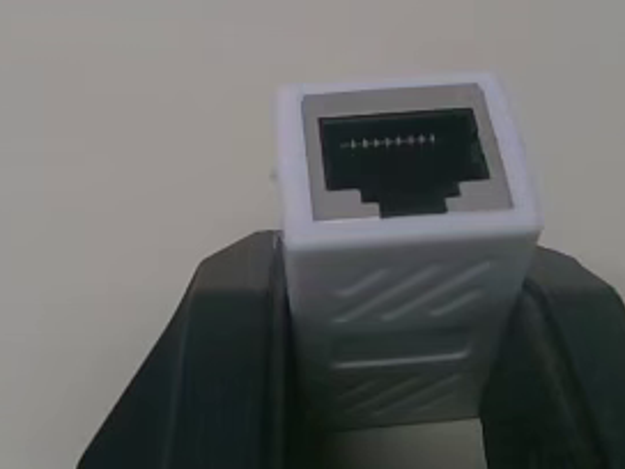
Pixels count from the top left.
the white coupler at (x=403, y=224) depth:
3 in.
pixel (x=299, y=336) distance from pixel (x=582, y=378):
1 in.
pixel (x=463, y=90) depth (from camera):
3 in.
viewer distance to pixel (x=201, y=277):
3 in.
